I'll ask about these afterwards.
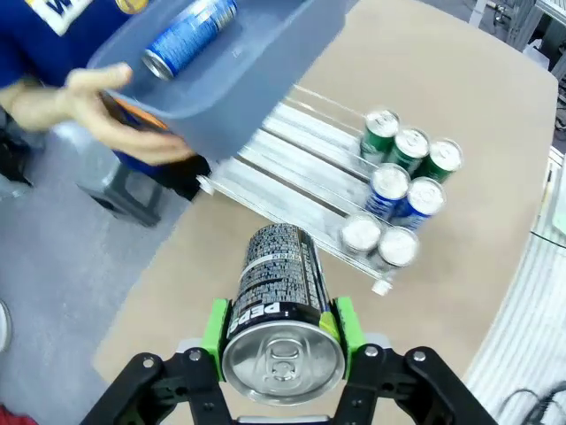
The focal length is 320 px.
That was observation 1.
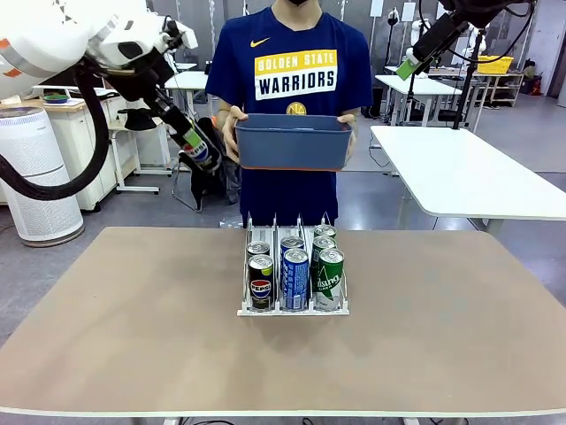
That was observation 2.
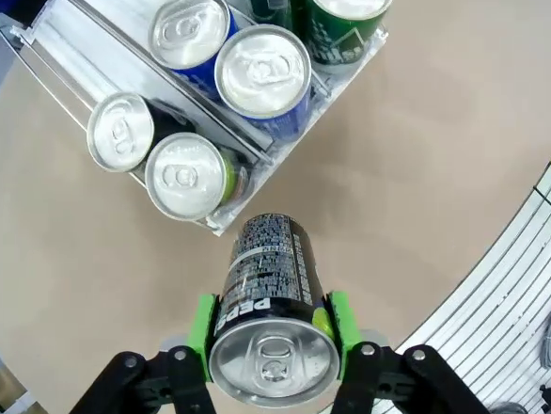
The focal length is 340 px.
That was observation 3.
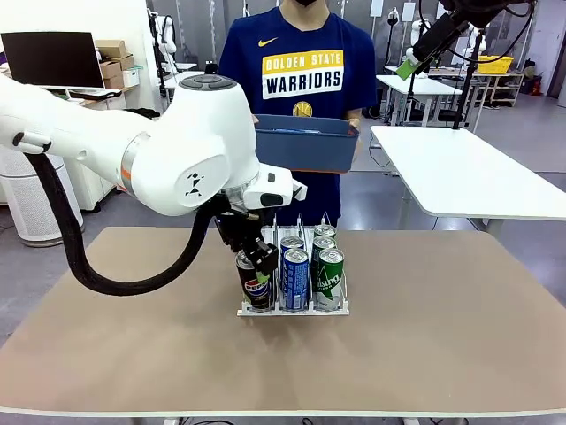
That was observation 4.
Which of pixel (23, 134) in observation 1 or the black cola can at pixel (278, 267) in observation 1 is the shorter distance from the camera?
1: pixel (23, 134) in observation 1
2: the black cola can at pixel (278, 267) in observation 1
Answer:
2
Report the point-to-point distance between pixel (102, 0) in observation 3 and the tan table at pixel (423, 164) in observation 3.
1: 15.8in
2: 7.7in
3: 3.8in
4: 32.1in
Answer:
1
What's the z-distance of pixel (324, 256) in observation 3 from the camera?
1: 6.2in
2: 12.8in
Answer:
2
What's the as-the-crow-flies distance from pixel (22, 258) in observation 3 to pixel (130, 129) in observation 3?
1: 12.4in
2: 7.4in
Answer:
1
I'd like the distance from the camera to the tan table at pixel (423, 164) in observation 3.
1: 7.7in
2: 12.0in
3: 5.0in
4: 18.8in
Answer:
2
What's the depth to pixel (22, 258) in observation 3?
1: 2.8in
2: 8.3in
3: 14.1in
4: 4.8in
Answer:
3
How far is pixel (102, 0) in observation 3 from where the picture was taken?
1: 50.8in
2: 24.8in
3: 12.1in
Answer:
3
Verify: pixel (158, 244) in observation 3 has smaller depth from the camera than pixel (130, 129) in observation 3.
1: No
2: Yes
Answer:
1
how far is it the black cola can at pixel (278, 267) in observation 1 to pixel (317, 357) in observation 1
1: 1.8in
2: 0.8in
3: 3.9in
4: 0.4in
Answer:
1
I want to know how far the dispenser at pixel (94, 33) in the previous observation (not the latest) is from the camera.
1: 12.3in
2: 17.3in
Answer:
1
